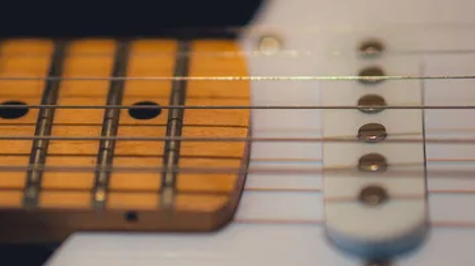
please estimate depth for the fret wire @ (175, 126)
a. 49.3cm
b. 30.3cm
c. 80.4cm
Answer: b
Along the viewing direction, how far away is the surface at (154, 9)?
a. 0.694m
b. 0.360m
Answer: b
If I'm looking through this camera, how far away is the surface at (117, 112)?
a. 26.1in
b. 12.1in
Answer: b
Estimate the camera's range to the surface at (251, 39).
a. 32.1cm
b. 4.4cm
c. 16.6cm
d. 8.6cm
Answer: a
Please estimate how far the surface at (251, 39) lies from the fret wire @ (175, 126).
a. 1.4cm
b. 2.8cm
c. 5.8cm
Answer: b
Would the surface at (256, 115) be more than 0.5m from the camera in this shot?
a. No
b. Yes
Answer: a
